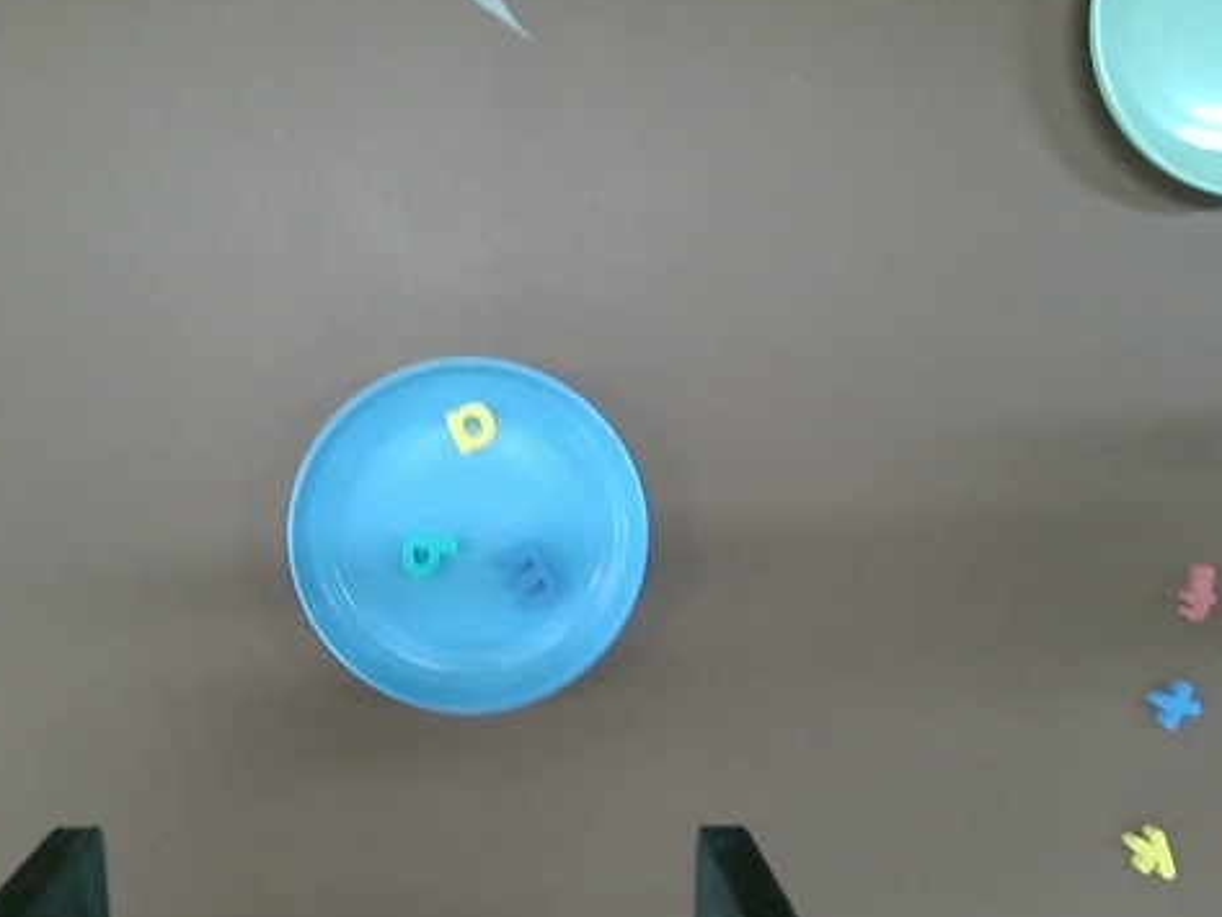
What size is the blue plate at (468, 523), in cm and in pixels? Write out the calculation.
Real size: about 19.7 cm
Edges: (341, 661), (593, 409)
Size in pixels = sqrt((593 - 341)^2 + (661 - 409)^2) = 356 px
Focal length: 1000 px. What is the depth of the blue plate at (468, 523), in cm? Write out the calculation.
Distance = focal length * real size / size in pixels = 1000 * 19.7 / 356 = 55.3 cm
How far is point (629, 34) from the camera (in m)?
0.549
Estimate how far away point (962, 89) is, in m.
0.560
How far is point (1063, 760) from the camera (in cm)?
60.5
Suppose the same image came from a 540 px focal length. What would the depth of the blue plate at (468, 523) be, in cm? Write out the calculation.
Distance = focal length * real size / size in pixels = 540 * 19.7 / 356 = 29.9 cm
